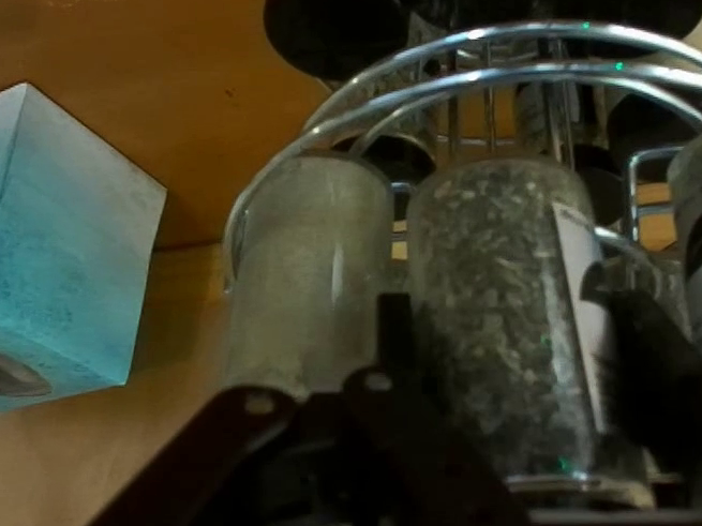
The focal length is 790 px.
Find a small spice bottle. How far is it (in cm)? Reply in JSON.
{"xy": [313, 256], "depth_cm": 20.1}
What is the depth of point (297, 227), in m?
0.21
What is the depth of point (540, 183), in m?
0.16
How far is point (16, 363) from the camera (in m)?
0.41
